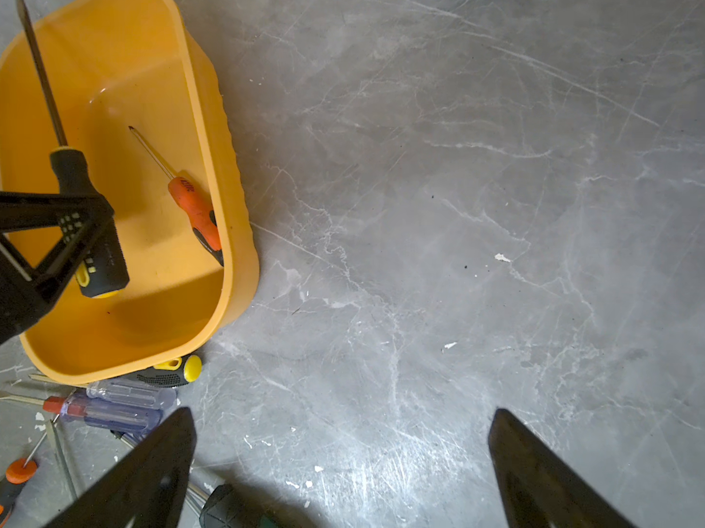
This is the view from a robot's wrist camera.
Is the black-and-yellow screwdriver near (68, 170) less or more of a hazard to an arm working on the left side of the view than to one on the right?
more
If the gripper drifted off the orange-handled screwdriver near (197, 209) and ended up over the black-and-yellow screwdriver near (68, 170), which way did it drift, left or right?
left
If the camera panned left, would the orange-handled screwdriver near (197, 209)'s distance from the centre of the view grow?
no
